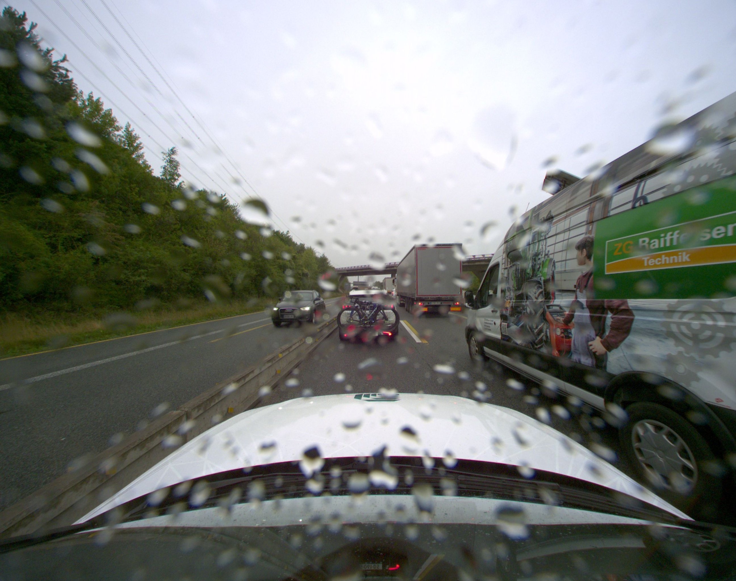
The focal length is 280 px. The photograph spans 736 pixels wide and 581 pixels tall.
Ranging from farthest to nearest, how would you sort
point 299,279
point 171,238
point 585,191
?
point 299,279 → point 171,238 → point 585,191

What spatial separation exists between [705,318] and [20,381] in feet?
29.2

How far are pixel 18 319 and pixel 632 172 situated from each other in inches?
660

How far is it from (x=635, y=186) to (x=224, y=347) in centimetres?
845

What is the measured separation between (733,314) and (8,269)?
1674 centimetres

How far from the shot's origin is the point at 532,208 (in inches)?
146

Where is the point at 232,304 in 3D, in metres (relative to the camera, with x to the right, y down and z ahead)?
(-11.64, 1.28, 22.77)

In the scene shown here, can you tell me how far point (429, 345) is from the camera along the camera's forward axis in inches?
292

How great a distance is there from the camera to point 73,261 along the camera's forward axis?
1097cm

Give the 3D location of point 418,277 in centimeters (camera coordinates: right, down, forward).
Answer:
(238, -61, 1459)

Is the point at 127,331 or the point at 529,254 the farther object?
the point at 127,331

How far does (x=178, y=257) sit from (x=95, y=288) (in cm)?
625

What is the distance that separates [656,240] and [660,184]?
39 centimetres

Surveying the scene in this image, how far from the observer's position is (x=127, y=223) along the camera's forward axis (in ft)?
66.9

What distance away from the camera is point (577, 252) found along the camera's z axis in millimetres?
2766

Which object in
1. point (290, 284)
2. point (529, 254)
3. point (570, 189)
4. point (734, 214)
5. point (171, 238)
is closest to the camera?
point (734, 214)

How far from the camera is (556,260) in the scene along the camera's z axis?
10.0 feet

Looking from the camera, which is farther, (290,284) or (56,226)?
(290,284)

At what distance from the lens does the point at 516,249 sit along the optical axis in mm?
4058

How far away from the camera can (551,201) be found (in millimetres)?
3350

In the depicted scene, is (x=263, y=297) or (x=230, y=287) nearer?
(x=230, y=287)

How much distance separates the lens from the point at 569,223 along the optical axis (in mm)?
2905

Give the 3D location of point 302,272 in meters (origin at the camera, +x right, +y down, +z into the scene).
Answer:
(-11.99, -2.80, 46.86)
